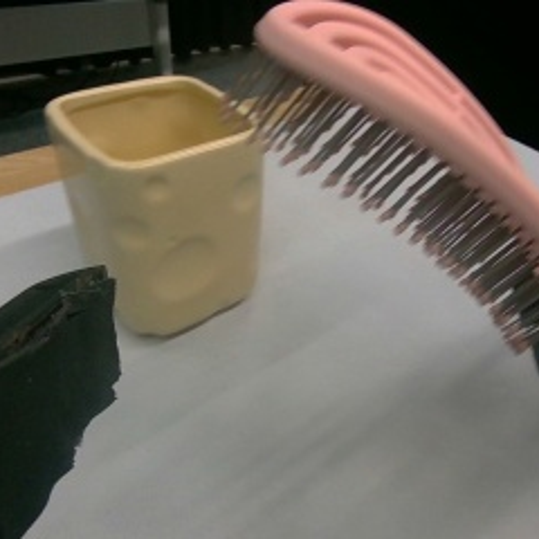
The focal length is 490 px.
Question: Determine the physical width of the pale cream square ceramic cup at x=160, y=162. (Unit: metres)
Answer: roughly 0.101 m

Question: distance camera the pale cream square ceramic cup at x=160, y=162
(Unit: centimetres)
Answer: roughly 19.8 cm

